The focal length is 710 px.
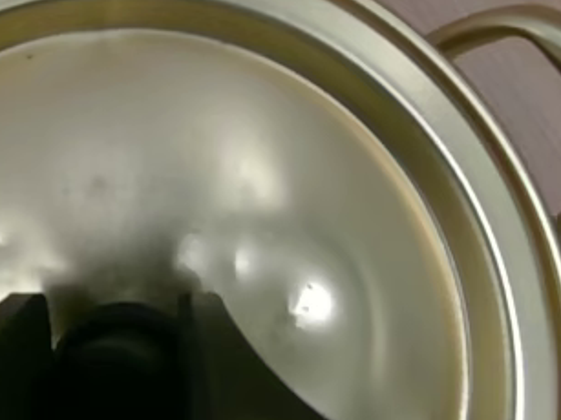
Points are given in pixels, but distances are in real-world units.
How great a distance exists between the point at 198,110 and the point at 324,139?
1.03 inches

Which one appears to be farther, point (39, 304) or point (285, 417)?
point (39, 304)

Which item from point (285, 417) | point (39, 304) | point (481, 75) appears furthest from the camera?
point (481, 75)

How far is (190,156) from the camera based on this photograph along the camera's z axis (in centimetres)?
14.2

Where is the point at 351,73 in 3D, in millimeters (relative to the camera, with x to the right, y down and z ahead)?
(14, -27, 141)

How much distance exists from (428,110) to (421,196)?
18mm

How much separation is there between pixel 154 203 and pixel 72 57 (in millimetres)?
34

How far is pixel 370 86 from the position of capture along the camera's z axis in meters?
0.142

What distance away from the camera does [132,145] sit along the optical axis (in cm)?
14.0

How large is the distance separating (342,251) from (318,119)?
27mm

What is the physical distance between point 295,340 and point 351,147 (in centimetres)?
4.1

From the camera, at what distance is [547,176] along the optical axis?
243mm

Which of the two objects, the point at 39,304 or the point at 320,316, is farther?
the point at 320,316

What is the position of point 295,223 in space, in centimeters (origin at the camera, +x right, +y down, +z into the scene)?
(0.3, 0.2, 14.6)

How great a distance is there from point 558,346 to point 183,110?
85 millimetres

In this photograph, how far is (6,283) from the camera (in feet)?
0.454

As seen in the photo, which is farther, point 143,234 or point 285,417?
point 143,234

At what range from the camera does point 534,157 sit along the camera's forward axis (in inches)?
9.54

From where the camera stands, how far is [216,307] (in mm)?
121

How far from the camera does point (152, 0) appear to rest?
0.135 metres

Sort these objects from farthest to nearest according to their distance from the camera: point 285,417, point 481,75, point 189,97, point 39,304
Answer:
point 481,75, point 189,97, point 39,304, point 285,417

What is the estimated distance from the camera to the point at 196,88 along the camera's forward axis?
0.141 m

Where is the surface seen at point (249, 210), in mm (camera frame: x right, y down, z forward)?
(-7, 0, 144)
